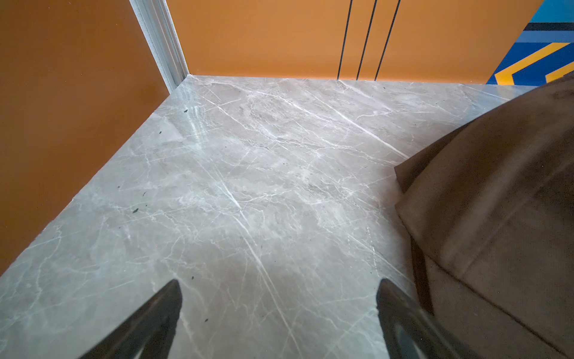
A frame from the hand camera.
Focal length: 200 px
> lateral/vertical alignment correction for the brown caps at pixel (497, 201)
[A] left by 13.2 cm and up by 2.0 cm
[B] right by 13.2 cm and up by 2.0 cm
B
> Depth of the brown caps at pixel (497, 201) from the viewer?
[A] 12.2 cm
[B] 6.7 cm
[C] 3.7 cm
A
